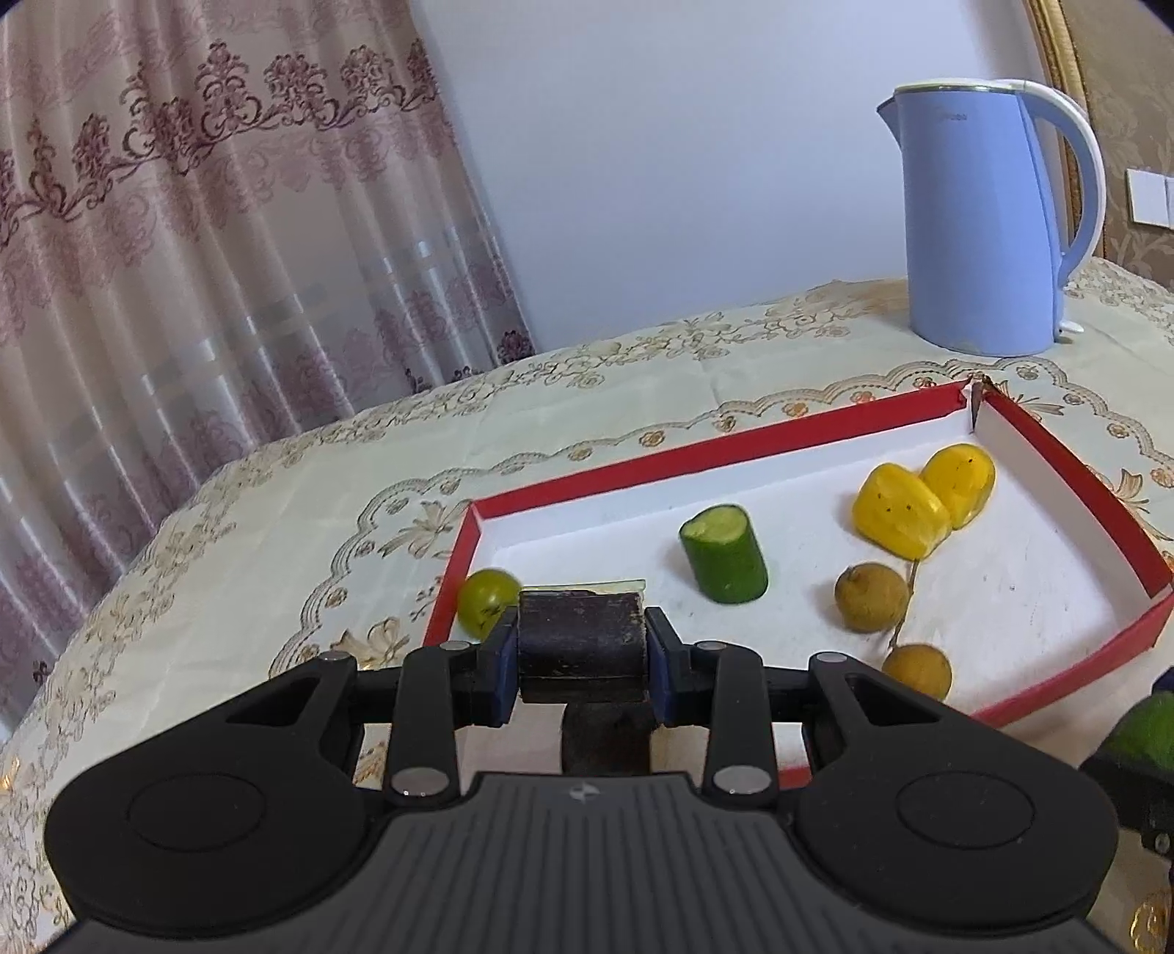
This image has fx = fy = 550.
**Question:** Guess the length of the cut green fruit near (719, 541).
Options: 16.6 inches | 1.7 inches | 3.7 inches | 7.8 inches
**Answer:** 1.7 inches

**Question:** What does the cut green fruit near (719, 541) measure across?
Options: 1.2 inches | 0.7 inches
**Answer:** 1.2 inches

